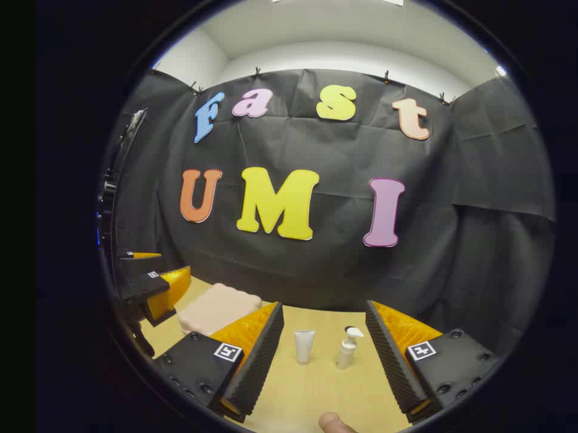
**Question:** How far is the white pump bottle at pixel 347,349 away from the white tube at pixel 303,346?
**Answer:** Somewhere around 11.7 centimetres.

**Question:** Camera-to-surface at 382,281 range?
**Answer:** Approximately 77.2 centimetres.

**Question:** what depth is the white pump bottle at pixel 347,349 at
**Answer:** It's 38.6 centimetres away.

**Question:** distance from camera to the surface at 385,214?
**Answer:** The camera is 76.4 centimetres from the surface at 385,214.

